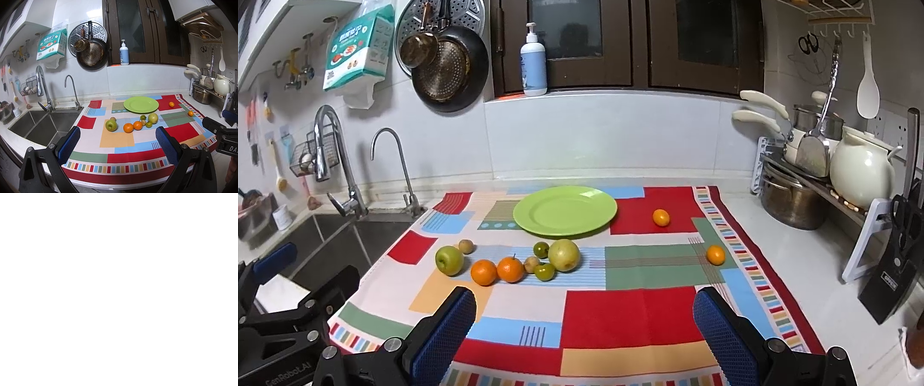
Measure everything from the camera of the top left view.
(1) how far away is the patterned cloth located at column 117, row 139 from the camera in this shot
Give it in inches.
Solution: roughly 13.0 in
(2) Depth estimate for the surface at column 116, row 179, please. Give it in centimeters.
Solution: roughly 18.2 cm
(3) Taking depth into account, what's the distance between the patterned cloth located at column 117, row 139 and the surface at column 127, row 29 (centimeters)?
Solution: roughly 73.2 cm
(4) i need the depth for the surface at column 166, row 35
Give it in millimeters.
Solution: roughly 533 mm
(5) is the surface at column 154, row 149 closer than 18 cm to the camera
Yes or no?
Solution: no
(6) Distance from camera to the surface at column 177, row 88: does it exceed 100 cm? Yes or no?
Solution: no
